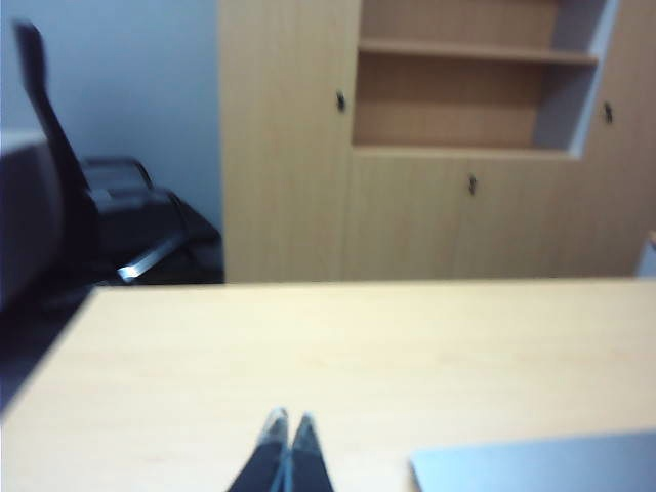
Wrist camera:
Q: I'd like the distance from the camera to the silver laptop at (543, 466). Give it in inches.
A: about 16.0 in
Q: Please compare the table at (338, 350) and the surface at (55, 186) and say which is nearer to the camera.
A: the table at (338, 350)
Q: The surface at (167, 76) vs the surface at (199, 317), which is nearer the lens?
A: the surface at (199, 317)
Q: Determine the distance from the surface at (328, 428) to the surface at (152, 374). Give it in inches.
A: about 8.5 in
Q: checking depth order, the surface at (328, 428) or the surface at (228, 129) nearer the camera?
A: the surface at (328, 428)
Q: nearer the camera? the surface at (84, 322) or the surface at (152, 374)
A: the surface at (152, 374)
